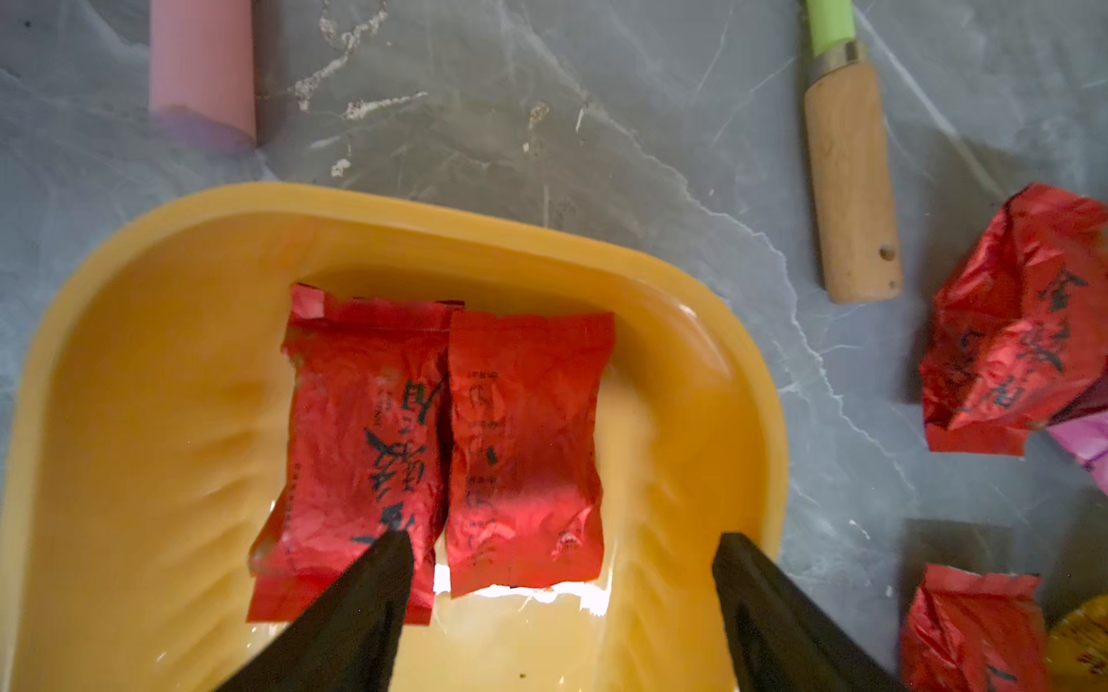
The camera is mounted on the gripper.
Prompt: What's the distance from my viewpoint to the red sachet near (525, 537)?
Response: Estimated at 12.2 centimeters.

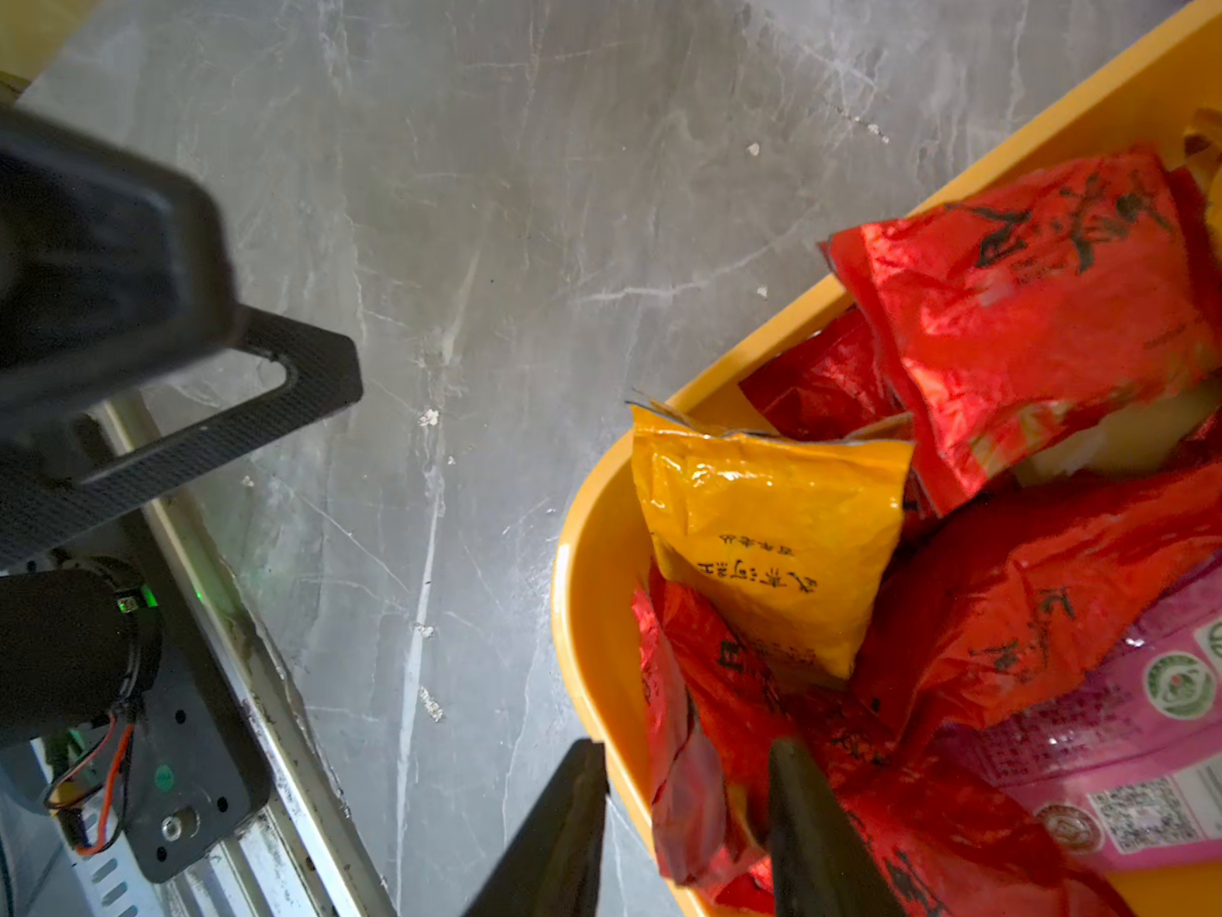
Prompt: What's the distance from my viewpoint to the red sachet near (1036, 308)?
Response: Estimated at 9.8 centimeters.

